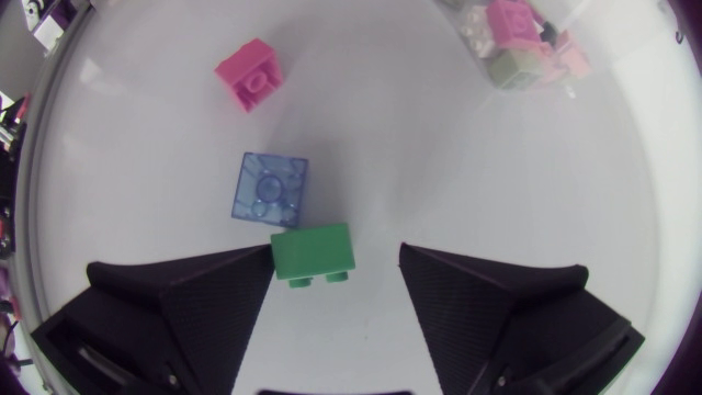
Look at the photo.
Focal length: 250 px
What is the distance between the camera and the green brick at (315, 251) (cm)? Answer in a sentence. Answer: In this image, the depth of the green brick at (315, 251) is roughly 9.5 cm.
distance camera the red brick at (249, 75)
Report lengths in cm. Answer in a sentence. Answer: The range from the camera to the red brick at (249, 75) is 12.0 cm.
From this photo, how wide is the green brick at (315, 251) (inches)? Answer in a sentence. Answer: The breadth of the green brick at (315, 251) is about 0.7 in.
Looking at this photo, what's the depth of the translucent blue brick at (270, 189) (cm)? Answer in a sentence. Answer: In this image, the depth of the translucent blue brick at (270, 189) is roughly 11.0 cm.
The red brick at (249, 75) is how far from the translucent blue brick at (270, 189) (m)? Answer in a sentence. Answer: Measured in 3D, the distance from the translucent blue brick at (270, 189) to the red brick at (249, 75) is 0.065 m.
